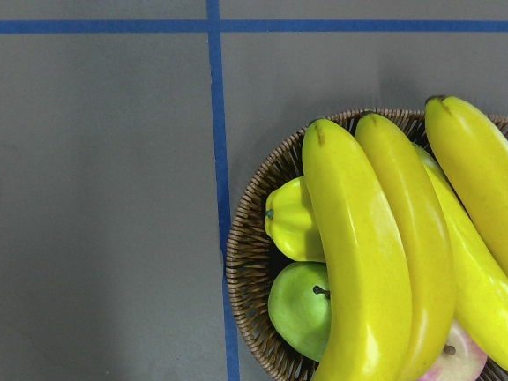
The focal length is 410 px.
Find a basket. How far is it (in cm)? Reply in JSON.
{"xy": [254, 260], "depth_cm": 31.4}
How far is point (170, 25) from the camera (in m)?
0.321
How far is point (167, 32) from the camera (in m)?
0.321
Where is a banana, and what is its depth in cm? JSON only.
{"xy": [389, 150], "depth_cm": 25.7}
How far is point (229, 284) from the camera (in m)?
0.291
